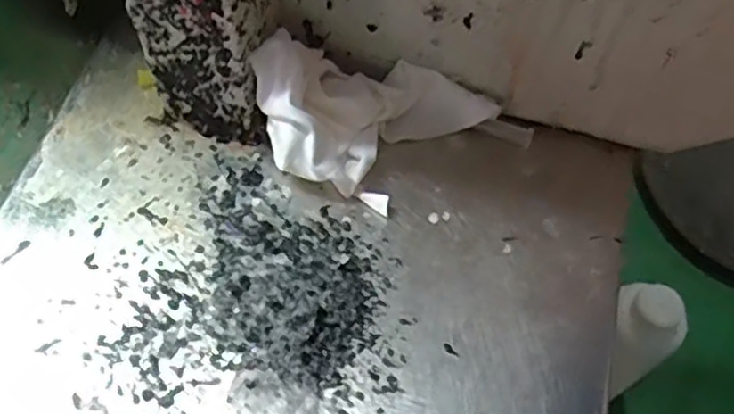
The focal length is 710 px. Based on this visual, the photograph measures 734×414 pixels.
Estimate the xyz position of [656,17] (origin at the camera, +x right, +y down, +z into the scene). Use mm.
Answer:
(98, -64, 238)

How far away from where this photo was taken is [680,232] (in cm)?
102.2

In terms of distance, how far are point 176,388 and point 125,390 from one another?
0.017 meters

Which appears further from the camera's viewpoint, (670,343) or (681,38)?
(670,343)

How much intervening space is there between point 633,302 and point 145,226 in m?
0.625

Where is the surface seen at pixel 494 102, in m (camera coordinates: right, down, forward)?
(0.053, -0.044, 0.293)

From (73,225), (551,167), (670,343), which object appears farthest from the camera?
(670,343)

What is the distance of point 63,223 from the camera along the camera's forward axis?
266 millimetres

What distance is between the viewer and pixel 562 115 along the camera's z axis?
0.960ft

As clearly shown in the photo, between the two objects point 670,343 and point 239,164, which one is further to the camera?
point 670,343

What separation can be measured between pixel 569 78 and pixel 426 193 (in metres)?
0.071

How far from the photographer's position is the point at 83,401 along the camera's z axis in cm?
23.5

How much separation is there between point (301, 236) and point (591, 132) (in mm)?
129

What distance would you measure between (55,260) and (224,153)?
76 millimetres

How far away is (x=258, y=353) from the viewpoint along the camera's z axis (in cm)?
24.4

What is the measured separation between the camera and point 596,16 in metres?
0.245

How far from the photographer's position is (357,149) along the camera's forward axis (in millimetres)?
277

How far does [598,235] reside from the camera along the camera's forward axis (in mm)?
275

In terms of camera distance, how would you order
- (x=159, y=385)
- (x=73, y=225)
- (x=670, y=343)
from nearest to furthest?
(x=159, y=385), (x=73, y=225), (x=670, y=343)

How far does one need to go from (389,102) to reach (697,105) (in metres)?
0.117

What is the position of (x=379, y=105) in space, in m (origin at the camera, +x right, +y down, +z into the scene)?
(0.005, -0.041, 0.283)

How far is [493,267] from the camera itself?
266 mm

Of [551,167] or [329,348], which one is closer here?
[329,348]
